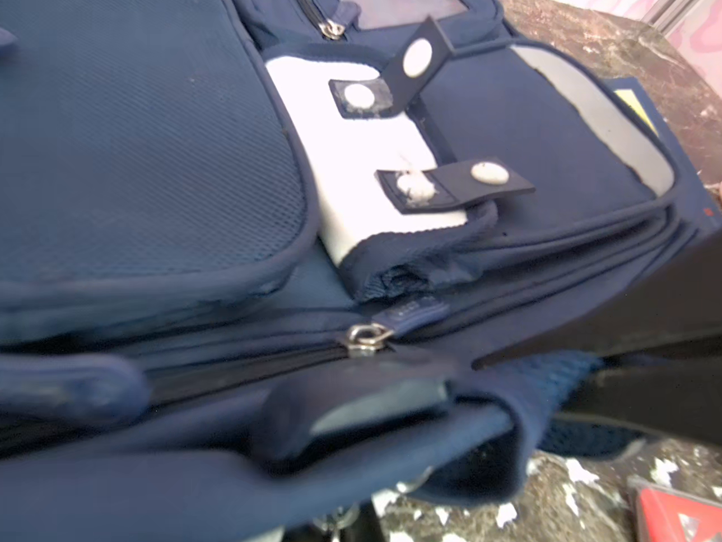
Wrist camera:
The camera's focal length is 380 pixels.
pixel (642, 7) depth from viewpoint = 607 mm.
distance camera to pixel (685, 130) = 441 mm.
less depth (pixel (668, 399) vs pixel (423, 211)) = Pixel (668, 399).
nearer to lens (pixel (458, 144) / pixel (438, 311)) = Pixel (438, 311).
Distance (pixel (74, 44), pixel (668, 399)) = 181 mm.
